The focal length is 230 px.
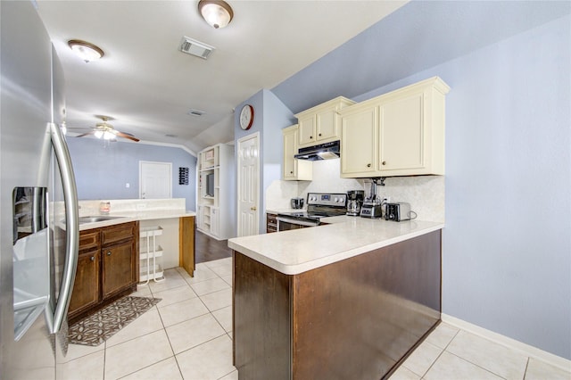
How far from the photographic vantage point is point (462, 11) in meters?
1.77

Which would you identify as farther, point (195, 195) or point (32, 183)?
point (195, 195)

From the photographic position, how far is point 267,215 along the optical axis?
138 inches

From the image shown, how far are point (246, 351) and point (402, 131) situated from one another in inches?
83.7

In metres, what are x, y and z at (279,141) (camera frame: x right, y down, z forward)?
(-0.09, -0.77, 3.72)

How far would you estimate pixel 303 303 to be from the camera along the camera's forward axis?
1.05 m

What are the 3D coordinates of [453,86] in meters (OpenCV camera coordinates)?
(1.53, -0.94, 2.12)

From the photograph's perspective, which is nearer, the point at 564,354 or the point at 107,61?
the point at 564,354

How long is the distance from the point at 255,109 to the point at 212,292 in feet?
8.93

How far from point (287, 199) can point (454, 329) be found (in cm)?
253

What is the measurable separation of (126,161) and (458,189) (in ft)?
26.2

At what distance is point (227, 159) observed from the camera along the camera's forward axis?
18.9ft

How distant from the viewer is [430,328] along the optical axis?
6.62 feet

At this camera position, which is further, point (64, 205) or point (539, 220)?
point (539, 220)

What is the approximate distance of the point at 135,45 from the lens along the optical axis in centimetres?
250

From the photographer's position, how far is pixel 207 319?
7.21 ft

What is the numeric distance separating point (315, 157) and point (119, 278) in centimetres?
270

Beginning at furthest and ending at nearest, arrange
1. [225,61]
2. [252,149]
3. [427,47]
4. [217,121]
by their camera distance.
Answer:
[217,121], [252,149], [225,61], [427,47]

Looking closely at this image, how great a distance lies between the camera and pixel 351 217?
8.57 feet

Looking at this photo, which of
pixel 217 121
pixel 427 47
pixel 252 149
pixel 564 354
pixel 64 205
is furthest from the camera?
pixel 217 121

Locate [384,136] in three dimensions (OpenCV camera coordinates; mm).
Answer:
(971, -527, 2283)

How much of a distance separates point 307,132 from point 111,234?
257cm

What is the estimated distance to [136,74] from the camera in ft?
10.3
